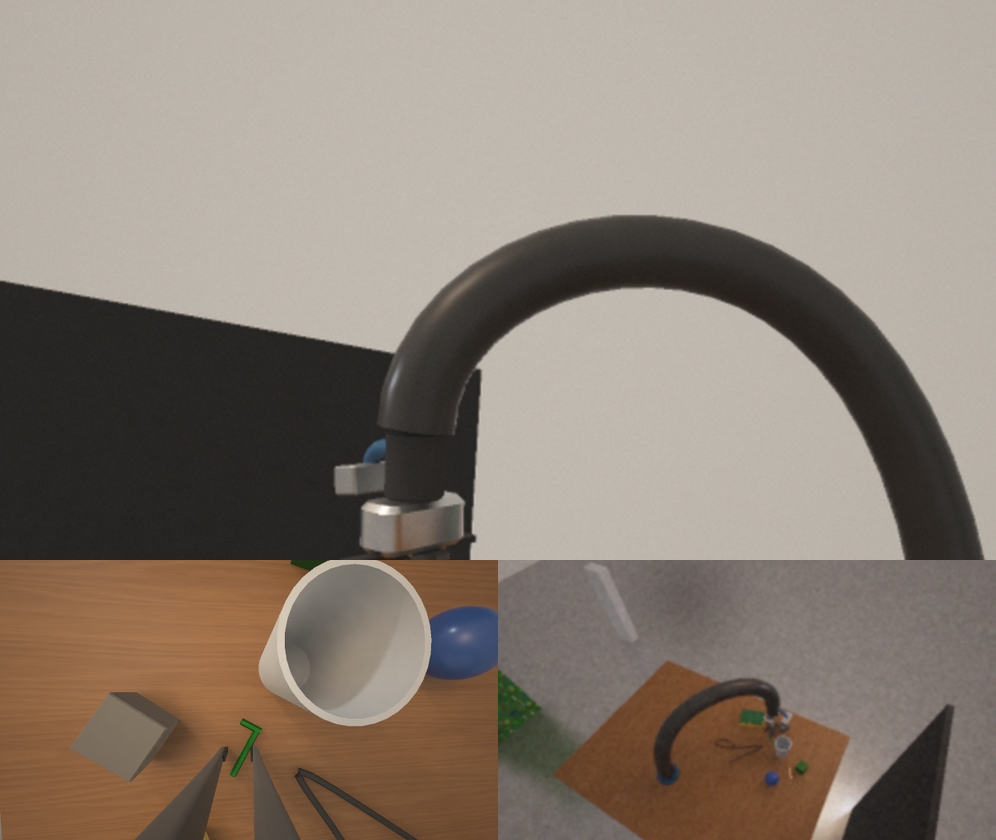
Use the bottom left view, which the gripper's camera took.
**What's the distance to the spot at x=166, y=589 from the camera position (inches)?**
Depth: 6.1 inches.

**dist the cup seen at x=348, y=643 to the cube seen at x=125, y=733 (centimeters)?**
Looks like 14.6 centimeters.

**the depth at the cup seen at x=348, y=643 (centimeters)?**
It's roughly 12.2 centimeters from the lens.

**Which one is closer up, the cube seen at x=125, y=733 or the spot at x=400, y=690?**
The spot at x=400, y=690 is in front.

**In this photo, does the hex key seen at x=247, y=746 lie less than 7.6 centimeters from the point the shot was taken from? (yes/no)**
No.

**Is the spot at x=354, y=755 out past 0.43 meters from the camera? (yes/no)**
No.

